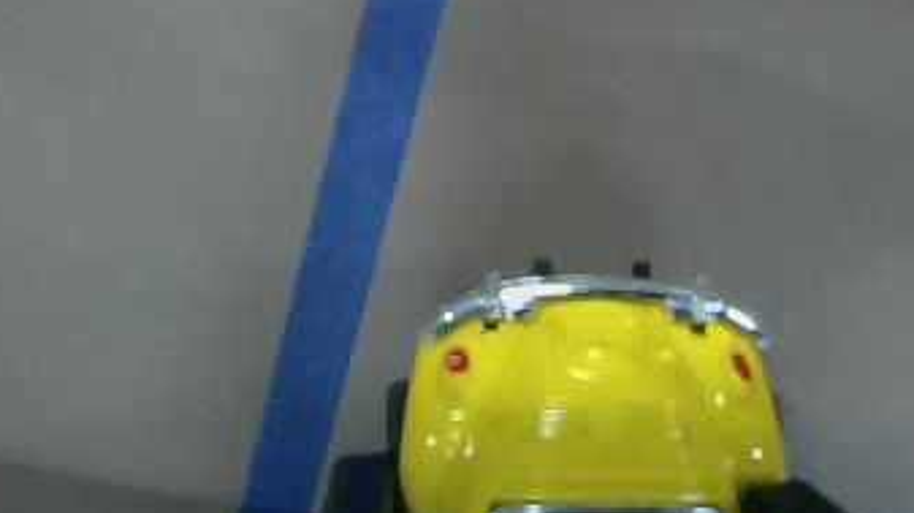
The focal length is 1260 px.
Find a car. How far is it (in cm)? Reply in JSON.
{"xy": [592, 424], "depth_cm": 14.1}
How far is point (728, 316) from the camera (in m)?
0.176
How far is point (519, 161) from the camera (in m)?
0.172
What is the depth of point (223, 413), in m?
0.179
